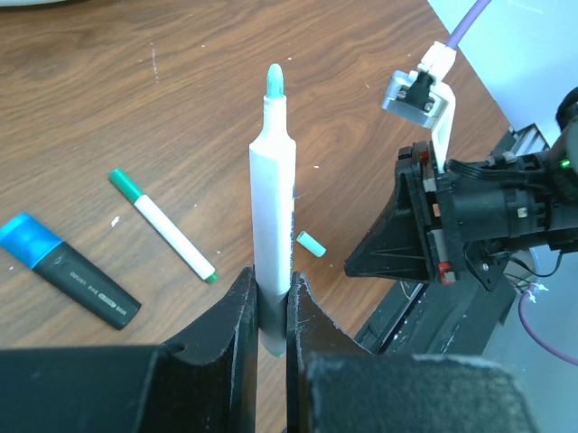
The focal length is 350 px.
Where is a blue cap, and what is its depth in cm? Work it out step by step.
Pixel: (24, 238)
Endpoints: (6, 223), (46, 254)
Size in the image = √((46 − 6)² + (254 − 223)²) = 51 px
Physical size ≈ 3.2 cm
Depth = focal length × physical size ÷ size in the image = 350 × 3.2 ÷ 51 = 22.0 cm
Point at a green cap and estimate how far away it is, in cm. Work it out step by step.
Pixel: (119, 178)
Endpoints: (112, 171), (138, 198)
Size in the image = √((138 − 112)² + (198 − 171)²) = 37 px
Physical size ≈ 2.9 cm
Depth = focal length × physical size ÷ size in the image = 350 × 2.9 ÷ 37 = 27.4 cm
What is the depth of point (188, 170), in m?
0.323
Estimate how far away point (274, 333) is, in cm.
12.8
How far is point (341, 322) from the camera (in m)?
0.359
